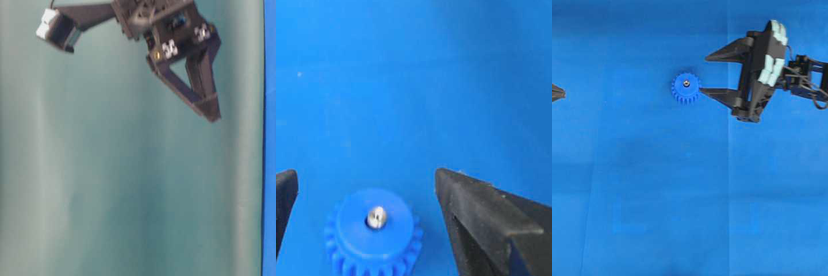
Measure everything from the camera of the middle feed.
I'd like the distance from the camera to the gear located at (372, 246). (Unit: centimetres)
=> 26.2 cm, roughly.
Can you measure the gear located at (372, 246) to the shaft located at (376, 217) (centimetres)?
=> Close to 1.8 cm.
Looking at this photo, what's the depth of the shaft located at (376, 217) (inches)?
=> The camera is 10.6 in from the shaft located at (376, 217).
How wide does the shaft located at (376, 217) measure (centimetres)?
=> Looks like 1.2 cm.
